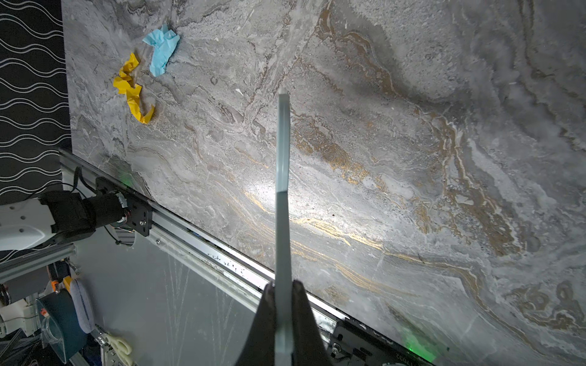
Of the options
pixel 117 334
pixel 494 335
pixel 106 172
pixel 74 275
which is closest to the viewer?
pixel 494 335

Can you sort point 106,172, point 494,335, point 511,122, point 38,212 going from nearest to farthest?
point 511,122
point 494,335
point 38,212
point 106,172

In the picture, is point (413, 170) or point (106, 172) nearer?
point (413, 170)

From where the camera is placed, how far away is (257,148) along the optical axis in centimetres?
30.8

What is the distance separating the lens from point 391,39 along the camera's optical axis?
0.216m

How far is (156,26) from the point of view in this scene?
35.5 cm

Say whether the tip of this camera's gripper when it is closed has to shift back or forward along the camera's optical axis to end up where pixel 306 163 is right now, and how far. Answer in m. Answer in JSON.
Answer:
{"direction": "forward", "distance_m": 0.185}

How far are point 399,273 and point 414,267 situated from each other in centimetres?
1.8

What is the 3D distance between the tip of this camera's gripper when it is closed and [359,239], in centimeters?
19.9

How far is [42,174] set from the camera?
22.32 inches

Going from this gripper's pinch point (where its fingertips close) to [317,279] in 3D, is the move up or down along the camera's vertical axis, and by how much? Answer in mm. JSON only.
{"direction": "down", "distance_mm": 89}

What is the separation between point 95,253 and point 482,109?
868 mm

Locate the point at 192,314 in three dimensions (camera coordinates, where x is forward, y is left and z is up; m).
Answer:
(0.437, 0.192, -0.273)

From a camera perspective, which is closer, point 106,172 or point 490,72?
point 490,72

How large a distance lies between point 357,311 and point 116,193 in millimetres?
529

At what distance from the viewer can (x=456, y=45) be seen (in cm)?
19.5

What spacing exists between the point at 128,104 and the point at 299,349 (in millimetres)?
471

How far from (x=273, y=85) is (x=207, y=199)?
21.6 cm

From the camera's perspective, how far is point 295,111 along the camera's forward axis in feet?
0.896

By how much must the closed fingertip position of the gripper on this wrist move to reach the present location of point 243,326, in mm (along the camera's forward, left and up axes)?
(282, 70, -205)

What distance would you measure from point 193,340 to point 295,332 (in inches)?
20.44

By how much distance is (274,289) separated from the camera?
8.5 centimetres

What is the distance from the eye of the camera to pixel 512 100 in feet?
0.608

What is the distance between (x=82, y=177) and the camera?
0.500 meters

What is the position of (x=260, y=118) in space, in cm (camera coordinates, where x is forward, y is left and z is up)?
(29.7, 3.1, 8.1)

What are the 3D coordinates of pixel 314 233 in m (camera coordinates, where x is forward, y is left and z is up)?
(0.291, -0.046, -0.074)

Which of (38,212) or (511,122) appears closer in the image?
(511,122)
